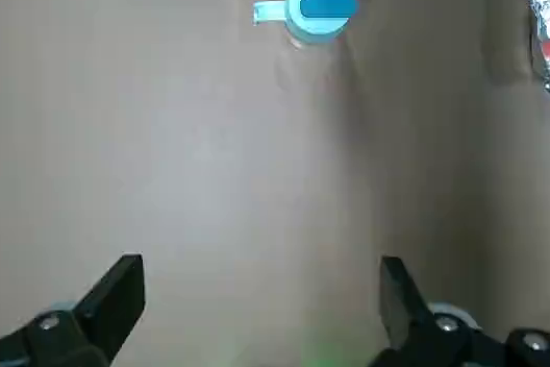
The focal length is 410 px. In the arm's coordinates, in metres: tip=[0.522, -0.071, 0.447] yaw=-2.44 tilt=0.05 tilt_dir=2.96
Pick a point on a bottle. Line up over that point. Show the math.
Bottle: pixel (317, 9)
Going straight down, the gripper lands at: (276, 117)
Gap right in the picture: about 0.042 m
Gap up in the picture: about 0.127 m
Picture right, in the arm's axes = (cos(yaw), sin(yaw)) = (cos(-2.44), sin(-2.44)) = (-0.764, -0.645)
Picture up, in the arm's axes = (-sin(yaw), cos(yaw)) = (0.645, -0.764)
Move = gap right * picture right + gap up * picture up = 0.042 * (-0.764, -0.645) + 0.127 * (0.645, -0.764) = (0.050, -0.124) m
Target = tip + move = (0.522, -0.071) + (0.050, -0.124) = (0.572, -0.195) m
Distance to move = sqrt(0.050^2 + (-0.124)^2) = 0.134 m
Lined up before moving (within 0.02 m)? 0.134 >= 0.02, so no
